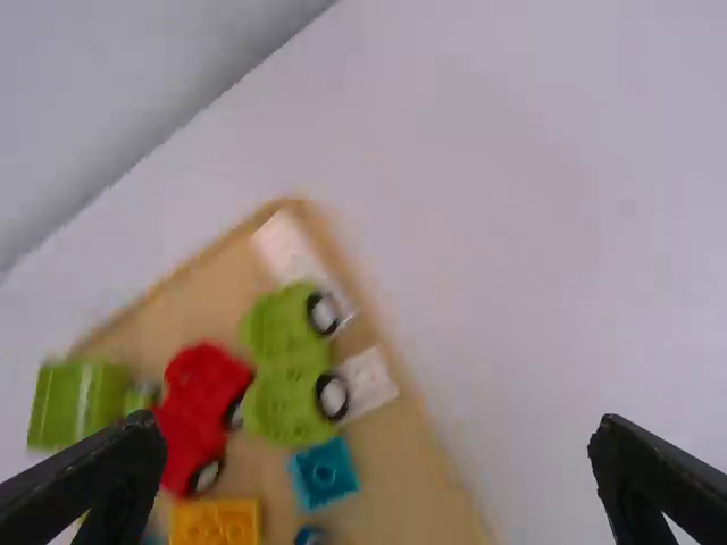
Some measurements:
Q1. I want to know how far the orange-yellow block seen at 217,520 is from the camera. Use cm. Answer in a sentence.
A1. From the viewpoint of this photo, the orange-yellow block seen at 217,520 is 26.7 centimetres away.

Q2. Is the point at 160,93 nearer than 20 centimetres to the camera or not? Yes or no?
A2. no

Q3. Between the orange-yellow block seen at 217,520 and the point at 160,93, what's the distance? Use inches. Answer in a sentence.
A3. The straight-line distance between the orange-yellow block seen at 217,520 and the point at 160,93 is 13.2 inches.

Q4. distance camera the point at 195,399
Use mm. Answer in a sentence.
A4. In this image, the depth of the point at 195,399 is roughly 281 millimetres.

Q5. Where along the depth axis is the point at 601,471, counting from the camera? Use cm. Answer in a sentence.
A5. The distance from the camera to the point at 601,471 is 9.1 centimetres.

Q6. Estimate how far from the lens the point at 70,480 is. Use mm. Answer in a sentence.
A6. The camera sees the point at 70,480 at a depth of 67 millimetres.

